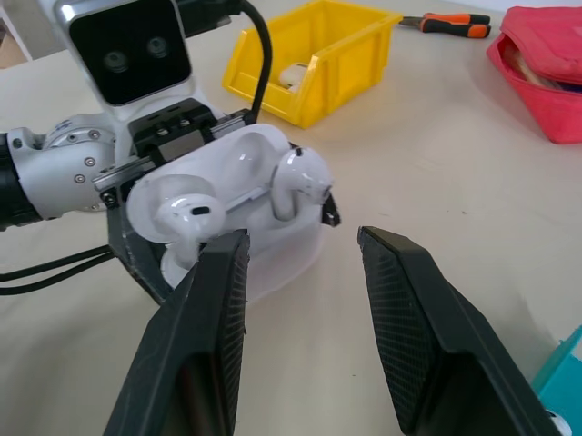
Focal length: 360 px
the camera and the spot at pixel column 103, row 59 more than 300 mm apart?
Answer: No.
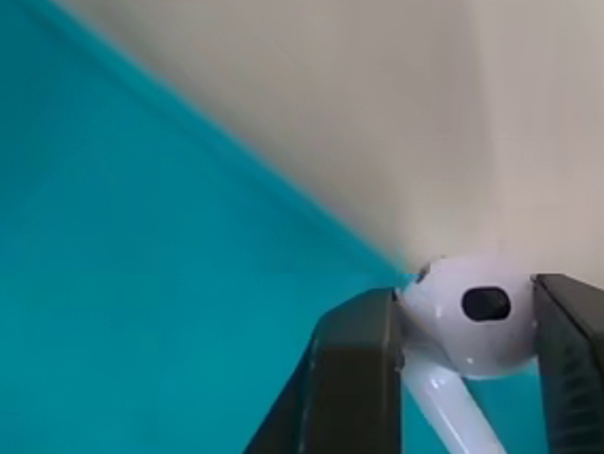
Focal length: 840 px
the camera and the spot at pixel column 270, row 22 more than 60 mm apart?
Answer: Yes.
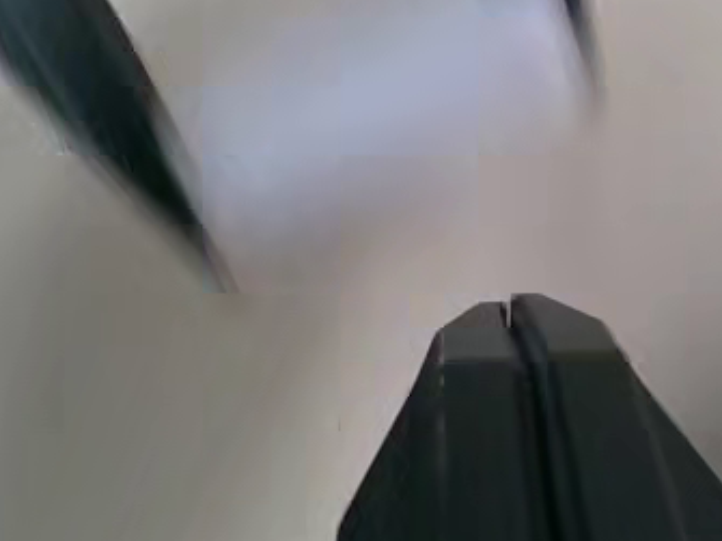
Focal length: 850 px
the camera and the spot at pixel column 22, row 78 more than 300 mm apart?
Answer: No.
